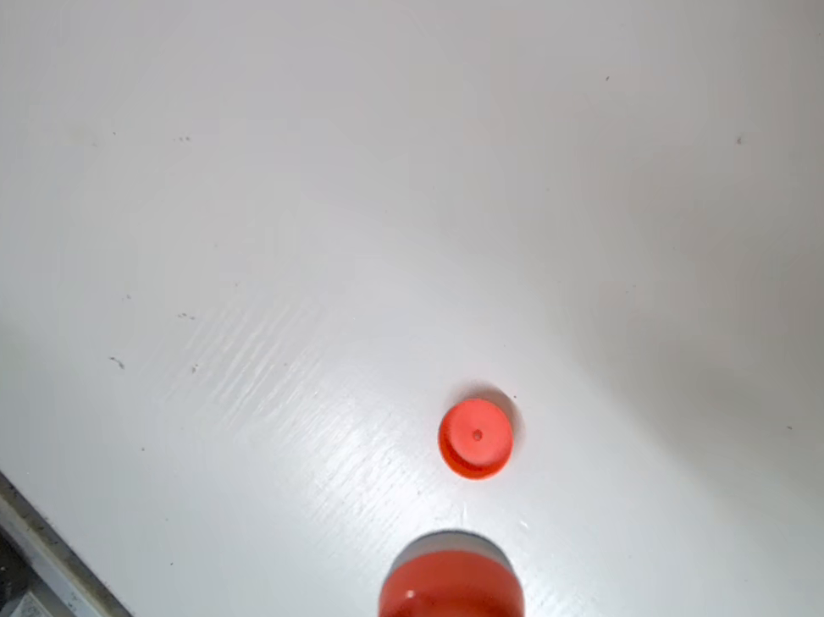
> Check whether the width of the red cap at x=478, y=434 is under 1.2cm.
no
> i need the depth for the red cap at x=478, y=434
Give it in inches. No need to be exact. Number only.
8
